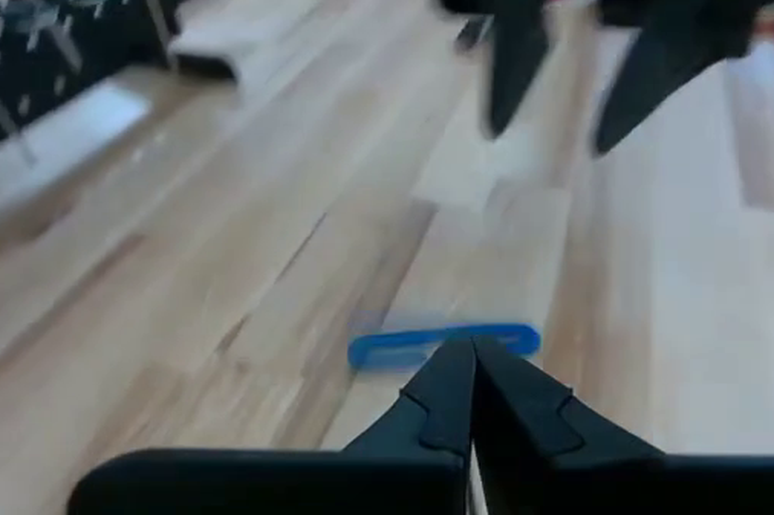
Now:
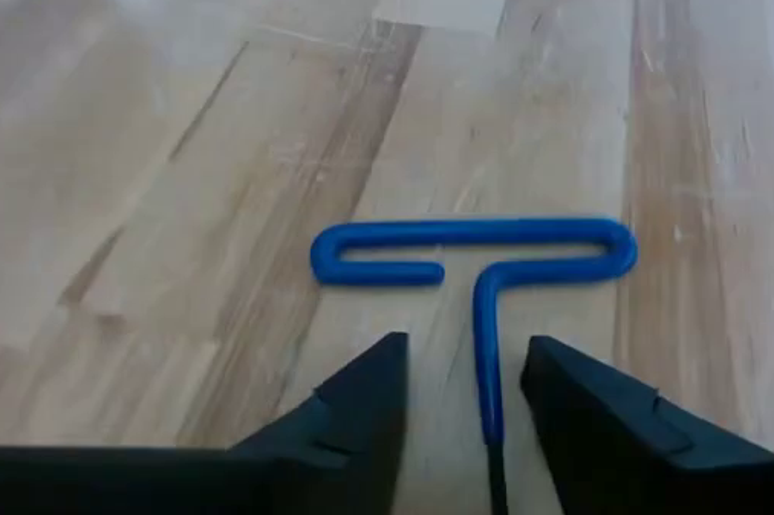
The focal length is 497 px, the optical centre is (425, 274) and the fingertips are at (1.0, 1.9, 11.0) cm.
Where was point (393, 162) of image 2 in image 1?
[411, 287]
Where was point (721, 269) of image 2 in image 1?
[601, 359]
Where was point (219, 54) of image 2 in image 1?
[309, 218]
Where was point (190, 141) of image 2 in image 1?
[290, 269]
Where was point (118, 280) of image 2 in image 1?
[247, 342]
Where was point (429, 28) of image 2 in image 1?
[442, 204]
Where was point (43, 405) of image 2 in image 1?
[204, 407]
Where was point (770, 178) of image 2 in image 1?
[639, 310]
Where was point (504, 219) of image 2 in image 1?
[473, 325]
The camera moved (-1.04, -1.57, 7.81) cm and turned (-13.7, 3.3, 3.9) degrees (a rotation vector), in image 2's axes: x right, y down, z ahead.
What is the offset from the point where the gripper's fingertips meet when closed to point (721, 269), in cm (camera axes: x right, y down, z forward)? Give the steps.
Match in image 1: (601, 359)
Lens distortion: small
Without the rotation = (601, 359) rotated by (13.7, -3.3, -3.9) degrees = (569, 228)
Shift in x = 569 − 721 = -152 px
Pixels from centre = 569 − 425 = 144 px
Depth = (focal length × move right − pixels from centre × move ahead) / shift = (497 × (-1.04) − 144 × 7.81) / (-152) = (-516.88 − 1124.64) / (-152) = -1641.52 / (-152) = 10.8 cm
Right of the camera = (x − centre x) × depth / focal length = (721 − 425) × 10.8 / 497 = 6.4 cm
Down from the camera = (y − centre y) × depth / focal length = (269 − 274) × 10.8 / 497 = -0.1 cm
From the fingertips = (right, down, depth) − fingertips = (6.4, -0.1, 10.8) − (1.0, 1.9, 11.0) = (5.4, -2.0, -0.2) cm
Between the fingers? no
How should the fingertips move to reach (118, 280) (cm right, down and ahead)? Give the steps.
Match in image 1: (247, 342)
Lens distortion: small
Without the rotation = (247, 342) rotated by (13.7, -3.3, -3.9) degrees = (216, 236)
Shift in x = 216 − 118 = 98 px
Pixels from centre = 216 − 425 = -209 px
Depth = (focal length × move right − pixels from centre × move ahead) / shift = (497 × (-1.04) − (-209) × 7.81) / 98 = (-516.88 − (-1632.29)) / 98 = 1115.41 / 98 = 11.4 cm
Right of the camera = (x − centre x) × depth / focal length = (118 − 425) × 11.4 / 497 = -7.0 cm
Down from the camera = (y − centre y) × depth / focal length = (280 − 274) × 11.4 / 497 = 0.1 cm
From the fingertips = (right, down, depth) − fingertips = (-7.0, 0.1, 11.4) − (1.0, 1.9, 11.0) = (-8.0, -1.8, 0.4) cm
Between the fingers? no
